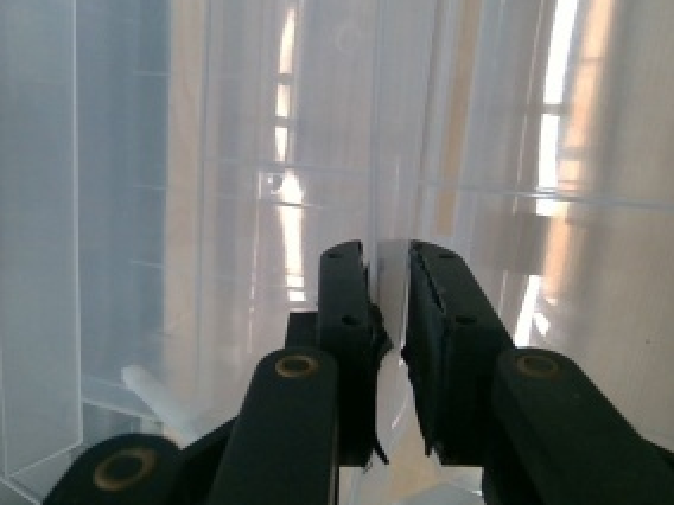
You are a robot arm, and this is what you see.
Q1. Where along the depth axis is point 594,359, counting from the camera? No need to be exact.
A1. Seen from the camera, point 594,359 lies at a depth of 10 in.

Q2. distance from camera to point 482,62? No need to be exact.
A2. The scene depth at point 482,62 is 10 in.

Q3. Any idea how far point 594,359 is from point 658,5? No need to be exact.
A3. The 3D distance between point 594,359 and point 658,5 comes to 6 in.

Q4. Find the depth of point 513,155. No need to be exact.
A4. The z-distance from the camera to point 513,155 is 10 in.

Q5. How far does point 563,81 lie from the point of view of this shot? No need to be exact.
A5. The camera's distance to point 563,81 comes out to 9 in.

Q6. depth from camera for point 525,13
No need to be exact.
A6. From the lens, point 525,13 is about 9 in away.

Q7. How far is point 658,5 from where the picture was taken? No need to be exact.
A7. The camera sees point 658,5 at a depth of 9 in.

